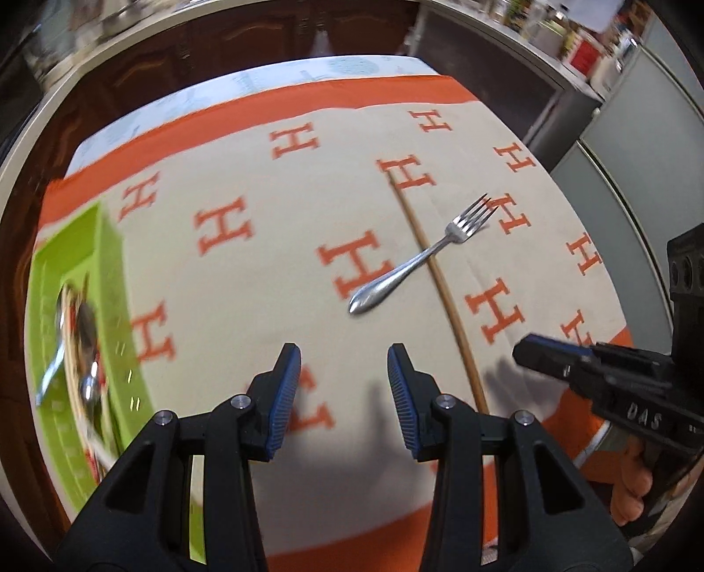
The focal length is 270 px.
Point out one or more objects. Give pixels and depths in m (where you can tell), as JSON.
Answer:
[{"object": "single wooden chopstick", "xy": [440, 282], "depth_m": 0.200}, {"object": "green utensil tray", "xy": [75, 247]}, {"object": "steel fork", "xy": [418, 260], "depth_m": 0.204}]

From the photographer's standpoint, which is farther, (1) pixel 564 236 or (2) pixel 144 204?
(1) pixel 564 236

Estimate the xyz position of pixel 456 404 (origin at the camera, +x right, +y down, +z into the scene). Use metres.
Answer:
(0.035, 0.041, 0.075)

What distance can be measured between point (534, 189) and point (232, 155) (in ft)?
1.14

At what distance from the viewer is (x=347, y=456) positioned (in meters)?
0.15

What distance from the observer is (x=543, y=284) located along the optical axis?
0.21m

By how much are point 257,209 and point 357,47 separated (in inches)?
34.31

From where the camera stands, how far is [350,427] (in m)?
0.16

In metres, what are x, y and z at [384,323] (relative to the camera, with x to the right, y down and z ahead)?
(0.027, 0.032, 0.186)

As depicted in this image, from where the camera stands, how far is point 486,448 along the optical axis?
0.06 m

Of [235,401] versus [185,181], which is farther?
[185,181]

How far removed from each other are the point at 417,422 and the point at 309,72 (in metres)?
0.45

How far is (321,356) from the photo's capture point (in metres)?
0.17

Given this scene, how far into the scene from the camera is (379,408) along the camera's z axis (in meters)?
0.16

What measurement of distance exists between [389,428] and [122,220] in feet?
0.99

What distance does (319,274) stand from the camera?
0.20m

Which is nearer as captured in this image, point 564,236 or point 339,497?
point 339,497

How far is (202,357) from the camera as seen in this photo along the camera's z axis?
0.17m
